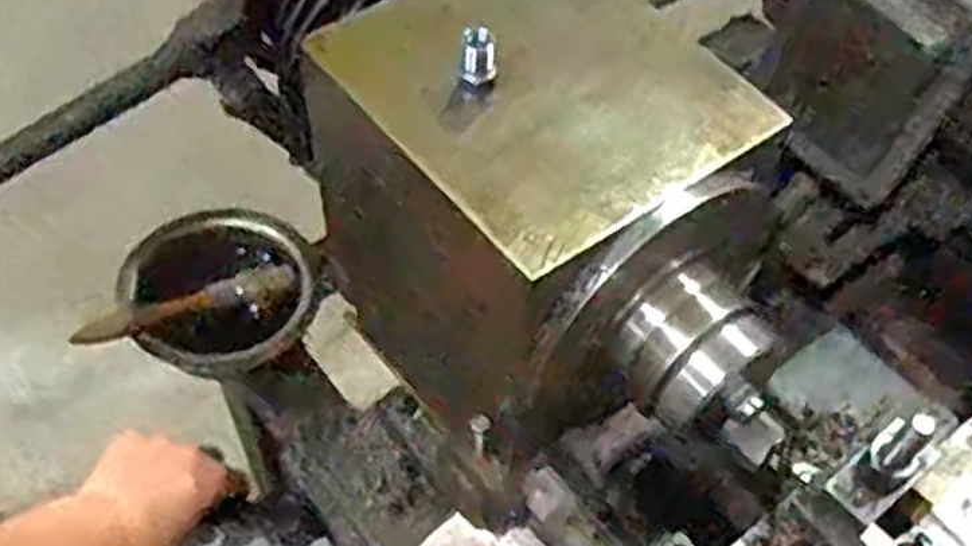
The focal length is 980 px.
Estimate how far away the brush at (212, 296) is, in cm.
67.1
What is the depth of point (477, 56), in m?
0.42
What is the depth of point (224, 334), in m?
0.66
